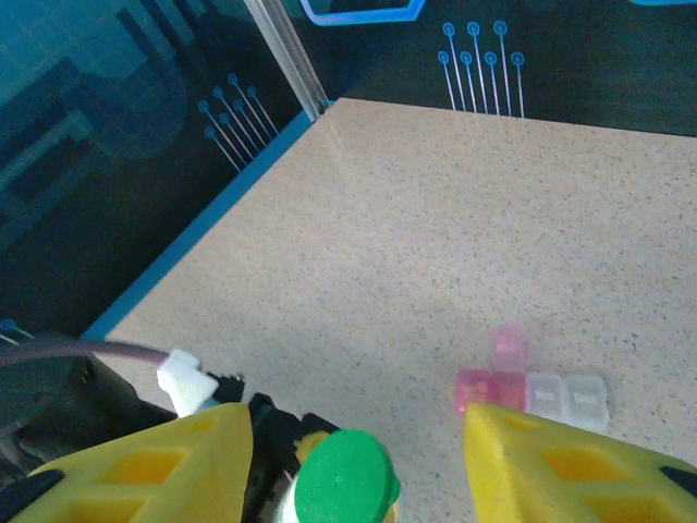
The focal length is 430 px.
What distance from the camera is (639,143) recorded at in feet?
1.58

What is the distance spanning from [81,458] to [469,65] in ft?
2.06

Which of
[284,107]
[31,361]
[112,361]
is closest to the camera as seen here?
[31,361]

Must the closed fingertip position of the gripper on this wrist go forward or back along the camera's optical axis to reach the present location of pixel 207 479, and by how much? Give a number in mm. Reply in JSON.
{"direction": "back", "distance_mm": 25}

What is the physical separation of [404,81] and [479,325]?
43.8 centimetres

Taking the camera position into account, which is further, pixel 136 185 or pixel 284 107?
pixel 284 107

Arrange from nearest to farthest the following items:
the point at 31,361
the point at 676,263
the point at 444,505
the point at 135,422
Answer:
the point at 31,361 → the point at 135,422 → the point at 444,505 → the point at 676,263

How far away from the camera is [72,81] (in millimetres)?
579

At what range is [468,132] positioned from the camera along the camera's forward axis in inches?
24.03

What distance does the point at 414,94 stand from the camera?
68.5 centimetres

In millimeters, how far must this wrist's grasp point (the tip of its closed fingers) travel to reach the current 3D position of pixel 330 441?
81

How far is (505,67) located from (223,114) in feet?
1.55

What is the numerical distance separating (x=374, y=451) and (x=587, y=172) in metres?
0.46

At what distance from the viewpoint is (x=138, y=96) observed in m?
0.64

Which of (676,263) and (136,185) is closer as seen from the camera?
(676,263)

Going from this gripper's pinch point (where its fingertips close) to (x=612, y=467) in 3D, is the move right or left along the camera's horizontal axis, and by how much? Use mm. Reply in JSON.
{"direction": "right", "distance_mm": 39}

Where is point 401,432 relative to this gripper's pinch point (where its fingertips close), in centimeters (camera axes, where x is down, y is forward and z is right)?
(11.9, 30.0, 4.6)

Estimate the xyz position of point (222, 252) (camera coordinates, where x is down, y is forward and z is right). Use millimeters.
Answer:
(-21, 666, -199)

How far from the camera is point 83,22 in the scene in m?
0.57

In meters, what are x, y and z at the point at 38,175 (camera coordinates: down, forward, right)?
(-0.125, 0.585, -0.432)

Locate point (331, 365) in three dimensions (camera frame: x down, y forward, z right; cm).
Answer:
(10.9, 46.6, -2.0)

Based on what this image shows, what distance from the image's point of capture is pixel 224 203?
770 mm

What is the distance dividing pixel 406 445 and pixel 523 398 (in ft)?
0.36

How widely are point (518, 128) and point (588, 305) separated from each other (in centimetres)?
28.7

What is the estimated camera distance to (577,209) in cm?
46.2

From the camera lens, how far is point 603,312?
0.39 m

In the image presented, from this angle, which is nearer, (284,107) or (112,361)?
(112,361)
